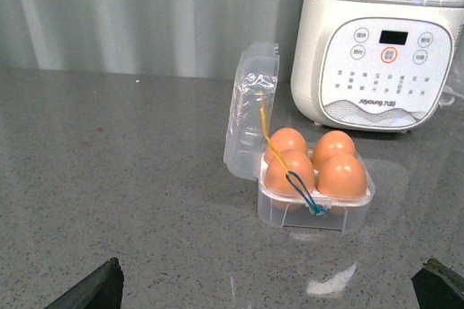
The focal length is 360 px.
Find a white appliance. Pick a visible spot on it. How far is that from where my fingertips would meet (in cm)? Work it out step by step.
Where the fingertips would meet: pixel (268, 272), depth ≈ 10.2 cm
White appliance: pixel (377, 38), depth ≈ 42.0 cm
Ahead = object depth − fingertip depth = 42.0 − 10.2 = 31.8 cm
Right of the fingertips ≈ 15.7 cm
Down from the fingertips ≈ -20.7 cm
Distance = √(ahead² + right² + down²) = √(31.8² + 15.7² + (-20.7)²) = 41.1 cm
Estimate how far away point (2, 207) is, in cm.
32.6
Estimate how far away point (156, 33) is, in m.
0.693
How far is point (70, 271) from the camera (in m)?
0.263
